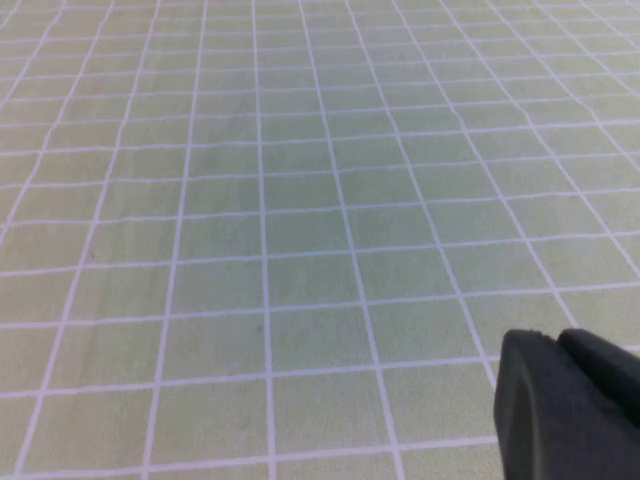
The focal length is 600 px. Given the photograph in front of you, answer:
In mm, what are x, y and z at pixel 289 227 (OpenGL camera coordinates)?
(-16, 12, -363)

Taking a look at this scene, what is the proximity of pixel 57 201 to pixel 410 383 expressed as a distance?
253mm

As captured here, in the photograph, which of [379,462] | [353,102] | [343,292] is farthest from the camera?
[353,102]

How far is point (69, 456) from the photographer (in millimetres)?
249

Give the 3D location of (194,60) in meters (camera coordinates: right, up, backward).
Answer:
(-0.110, 0.169, -0.547)

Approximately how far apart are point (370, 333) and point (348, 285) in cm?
3.6

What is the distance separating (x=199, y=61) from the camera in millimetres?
545

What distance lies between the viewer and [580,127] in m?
0.448

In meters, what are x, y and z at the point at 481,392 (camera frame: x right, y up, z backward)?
(0.073, -0.064, -0.269)

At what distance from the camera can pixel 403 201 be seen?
1.248ft

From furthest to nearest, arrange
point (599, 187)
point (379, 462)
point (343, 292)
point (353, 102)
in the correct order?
point (353, 102) → point (599, 187) → point (343, 292) → point (379, 462)

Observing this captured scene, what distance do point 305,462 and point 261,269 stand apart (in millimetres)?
120

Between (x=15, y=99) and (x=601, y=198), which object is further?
(x=15, y=99)

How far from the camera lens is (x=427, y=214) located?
14.57 inches

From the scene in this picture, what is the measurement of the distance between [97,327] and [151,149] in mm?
171

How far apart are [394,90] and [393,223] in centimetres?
17.8

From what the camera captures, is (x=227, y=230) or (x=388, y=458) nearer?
(x=388, y=458)

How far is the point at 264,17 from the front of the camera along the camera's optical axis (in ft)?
2.050

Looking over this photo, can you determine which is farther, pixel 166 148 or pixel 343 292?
pixel 166 148

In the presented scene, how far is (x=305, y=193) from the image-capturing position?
0.389 meters

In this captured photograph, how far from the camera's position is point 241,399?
0.880ft

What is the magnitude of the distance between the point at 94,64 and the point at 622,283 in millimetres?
459

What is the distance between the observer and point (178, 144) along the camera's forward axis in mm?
438
